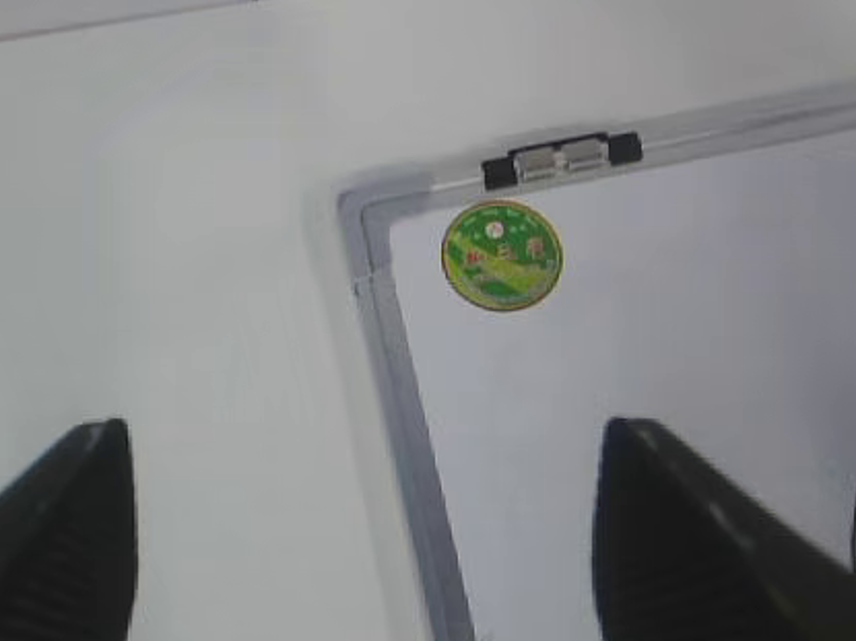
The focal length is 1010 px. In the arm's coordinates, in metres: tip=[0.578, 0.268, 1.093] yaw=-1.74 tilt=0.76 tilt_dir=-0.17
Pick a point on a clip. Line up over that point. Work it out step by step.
Clip: at (564, 157)
Where the gripper would land: (353, 603)
Offset right in the image ≈ 0.096 m
Offset up in the image ≈ 0.193 m
Image right, in the arm's axes = (cos(yaw), sin(yaw)) = (cos(-1.74), sin(-1.74)) = (-0.168, -0.986)
Image up, in the arm's axes = (-sin(yaw), cos(yaw)) = (0.986, -0.168)
Move = offset right * image right + offset up * image up = 0.096 * (-0.168, -0.986) + 0.193 * (0.986, -0.168) = (0.174, -0.127) m
Target = tip + move = (0.578, 0.268) + (0.174, -0.127) = (0.752, 0.141) m
Distance to move = sqrt(0.174^2 + (-0.127)^2) = 0.215 m
Lined up already (within 0.02 m)? 0.215 >= 0.02, so no
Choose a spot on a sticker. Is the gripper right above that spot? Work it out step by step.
Sticker: at (502, 252)
Where the gripper would land: (353, 603)
Offset right in the image ≈ 0.066 m
Offset up in the image ≈ 0.147 m
Image right, in the arm's axes = (cos(yaw), sin(yaw)) = (cos(-1.74), sin(-1.74)) = (-0.168, -0.986)
Image up, in the arm's axes = (-sin(yaw), cos(yaw)) = (0.986, -0.168)
Move = offset right * image right + offset up * image up = 0.066 * (-0.168, -0.986) + 0.147 * (0.986, -0.168) = (0.134, -0.090) m
Target = tip + move = (0.578, 0.268) + (0.134, -0.090) = (0.712, 0.178) m
Distance to move = sqrt(0.134^2 + (-0.090)^2) = 0.161 m
Lined up (within 0.02 m)? 0.161 >= 0.02, so no
